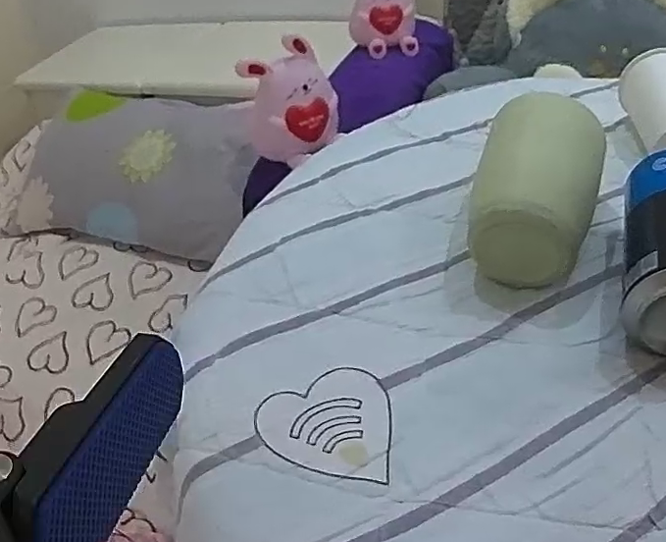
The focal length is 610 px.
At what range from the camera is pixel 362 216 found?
1.285ft

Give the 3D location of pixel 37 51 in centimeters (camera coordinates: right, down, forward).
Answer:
(-104.4, -69.3, 180.7)

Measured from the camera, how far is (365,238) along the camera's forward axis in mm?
376

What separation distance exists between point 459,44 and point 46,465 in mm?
1115

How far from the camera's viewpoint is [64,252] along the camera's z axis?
1117 mm

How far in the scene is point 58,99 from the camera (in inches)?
54.86

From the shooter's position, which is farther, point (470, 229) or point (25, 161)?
point (25, 161)

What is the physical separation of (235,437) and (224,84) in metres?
1.037

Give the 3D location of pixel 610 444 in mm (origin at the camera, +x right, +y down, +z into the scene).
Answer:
(120, 82, 244)

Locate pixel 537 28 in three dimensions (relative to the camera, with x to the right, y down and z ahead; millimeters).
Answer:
(338, -399, 906)

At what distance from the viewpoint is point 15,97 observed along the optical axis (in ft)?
5.796

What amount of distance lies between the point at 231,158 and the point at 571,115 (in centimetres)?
78.5

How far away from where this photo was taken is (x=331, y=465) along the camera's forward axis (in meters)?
0.259

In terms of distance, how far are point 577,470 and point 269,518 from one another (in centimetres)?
13.2

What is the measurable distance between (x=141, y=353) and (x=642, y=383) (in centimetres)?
24.6

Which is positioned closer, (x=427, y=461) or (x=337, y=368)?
(x=427, y=461)

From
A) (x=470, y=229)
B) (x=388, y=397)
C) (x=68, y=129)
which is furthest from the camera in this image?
(x=68, y=129)

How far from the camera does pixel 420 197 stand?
0.402 metres

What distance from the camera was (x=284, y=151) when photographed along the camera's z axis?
2.304 ft

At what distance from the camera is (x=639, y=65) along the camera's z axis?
398 mm

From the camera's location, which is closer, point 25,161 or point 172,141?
point 172,141

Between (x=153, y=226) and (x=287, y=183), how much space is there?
2.273ft

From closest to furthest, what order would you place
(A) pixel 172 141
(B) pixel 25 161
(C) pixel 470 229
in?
(C) pixel 470 229 < (A) pixel 172 141 < (B) pixel 25 161
